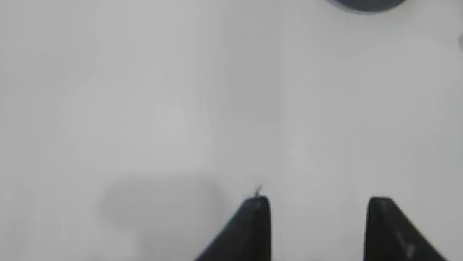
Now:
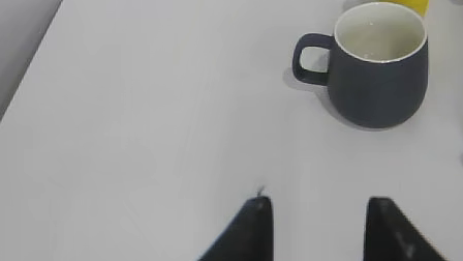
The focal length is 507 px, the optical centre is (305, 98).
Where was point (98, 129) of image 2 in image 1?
[79, 21]
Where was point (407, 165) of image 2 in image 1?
[403, 49]
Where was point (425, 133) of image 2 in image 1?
[422, 15]
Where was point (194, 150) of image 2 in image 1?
[182, 41]
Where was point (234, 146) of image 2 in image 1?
[223, 35]
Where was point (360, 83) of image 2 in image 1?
out of view
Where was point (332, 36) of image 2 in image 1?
out of view
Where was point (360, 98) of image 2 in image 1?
out of view
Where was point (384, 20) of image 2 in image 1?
out of view
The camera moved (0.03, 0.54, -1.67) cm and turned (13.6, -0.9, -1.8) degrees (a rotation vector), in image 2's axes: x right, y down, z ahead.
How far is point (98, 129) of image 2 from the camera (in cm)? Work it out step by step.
Match in image 1: (79, 21)
Lens distortion: small
With the camera's turn undone = (79, 21) rotated by (-13.6, 0.9, 1.8) degrees = (91, 135)
Parallax in x = 91 − 98 = -7 px, too small to triangulate
Depth ≈ 46.5 cm
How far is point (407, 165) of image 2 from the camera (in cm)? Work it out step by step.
Match in image 1: (403, 49)
Lens distortion: small
With the camera's turn undone = (403, 49) rotated by (-13.6, 0.9, 1.8) degrees = (412, 173)
Parallax in y = 173 − 165 = 8 px, too small to triangulate
Depth ≈ 42.5 cm
